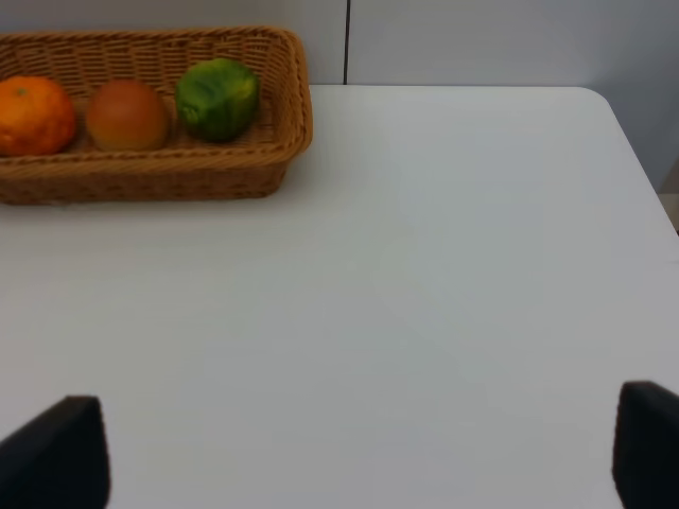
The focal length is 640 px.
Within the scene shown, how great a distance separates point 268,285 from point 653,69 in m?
0.44

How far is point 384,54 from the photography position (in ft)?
2.01

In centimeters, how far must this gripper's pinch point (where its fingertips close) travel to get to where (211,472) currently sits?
28.5

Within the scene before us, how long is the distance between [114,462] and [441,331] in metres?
0.23

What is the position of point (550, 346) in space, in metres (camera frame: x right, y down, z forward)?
(0.147, 0.060, 0.444)

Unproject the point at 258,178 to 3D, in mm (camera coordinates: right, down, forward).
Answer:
(-63, -64, 509)

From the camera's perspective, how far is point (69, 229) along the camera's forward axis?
50.6cm

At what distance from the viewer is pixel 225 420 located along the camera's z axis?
40.0 cm

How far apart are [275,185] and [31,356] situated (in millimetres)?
219

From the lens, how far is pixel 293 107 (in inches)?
20.60

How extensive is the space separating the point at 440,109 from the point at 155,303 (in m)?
0.34

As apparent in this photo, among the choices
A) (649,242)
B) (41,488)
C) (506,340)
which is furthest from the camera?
(649,242)

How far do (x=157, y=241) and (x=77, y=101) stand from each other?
0.18 metres

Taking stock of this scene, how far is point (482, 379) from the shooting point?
0.42 m

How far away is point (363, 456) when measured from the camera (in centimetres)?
38.6

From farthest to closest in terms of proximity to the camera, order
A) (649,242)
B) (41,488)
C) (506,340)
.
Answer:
(649,242) > (506,340) > (41,488)

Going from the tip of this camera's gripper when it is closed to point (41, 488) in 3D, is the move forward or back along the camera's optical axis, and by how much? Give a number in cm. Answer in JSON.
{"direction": "back", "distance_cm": 2.3}

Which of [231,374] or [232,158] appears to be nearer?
[231,374]

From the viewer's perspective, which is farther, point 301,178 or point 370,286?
point 301,178

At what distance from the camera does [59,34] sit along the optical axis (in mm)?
555

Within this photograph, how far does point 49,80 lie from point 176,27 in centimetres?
12.3

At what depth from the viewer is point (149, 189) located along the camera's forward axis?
50.9 cm

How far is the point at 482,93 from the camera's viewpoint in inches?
25.35

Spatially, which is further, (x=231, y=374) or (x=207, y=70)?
(x=207, y=70)

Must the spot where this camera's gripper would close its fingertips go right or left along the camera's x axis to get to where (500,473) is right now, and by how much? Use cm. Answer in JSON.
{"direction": "right", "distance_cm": 9.2}

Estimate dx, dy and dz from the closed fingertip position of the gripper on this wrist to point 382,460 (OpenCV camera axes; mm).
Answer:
(22, 90, 265)

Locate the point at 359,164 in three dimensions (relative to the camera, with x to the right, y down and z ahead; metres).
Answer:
(0.020, -0.084, 0.570)
